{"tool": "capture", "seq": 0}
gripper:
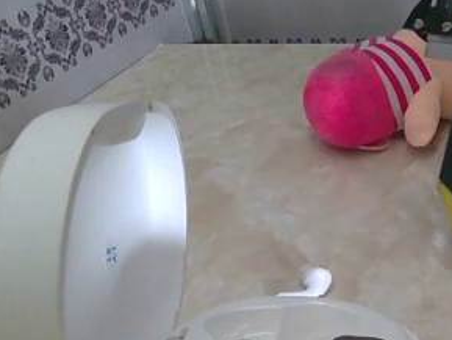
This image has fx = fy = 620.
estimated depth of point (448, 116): 43.6 centimeters.
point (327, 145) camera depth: 47.2 centimeters.
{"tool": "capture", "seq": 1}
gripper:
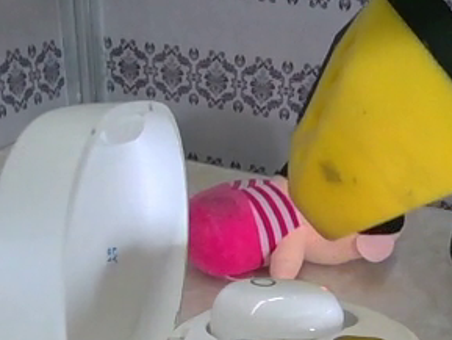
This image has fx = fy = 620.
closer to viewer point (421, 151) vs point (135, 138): Point (135, 138).
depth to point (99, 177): 7.7 centimeters.
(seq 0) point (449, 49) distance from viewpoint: 31.6 centimeters.
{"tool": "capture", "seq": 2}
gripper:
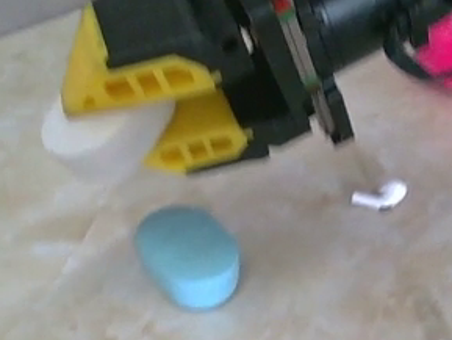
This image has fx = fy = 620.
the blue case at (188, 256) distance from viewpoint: 29.5 centimeters.
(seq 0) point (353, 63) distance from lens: 43.0 centimeters.
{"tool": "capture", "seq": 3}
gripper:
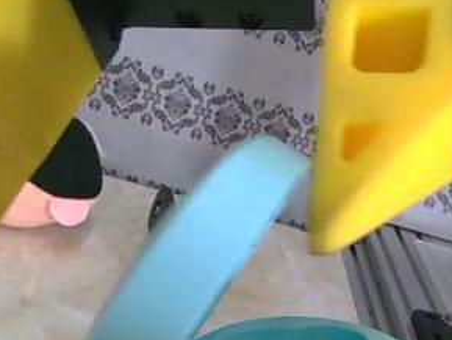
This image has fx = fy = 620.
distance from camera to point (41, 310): 42.2 centimeters.
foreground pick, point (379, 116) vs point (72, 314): Point (379, 116).
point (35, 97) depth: 12.4 centimeters.
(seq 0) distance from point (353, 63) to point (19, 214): 39.0 centimeters.
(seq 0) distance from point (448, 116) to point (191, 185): 19.5 centimeters.
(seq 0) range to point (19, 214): 6.4 centimeters.
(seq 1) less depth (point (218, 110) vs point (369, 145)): Point (369, 145).
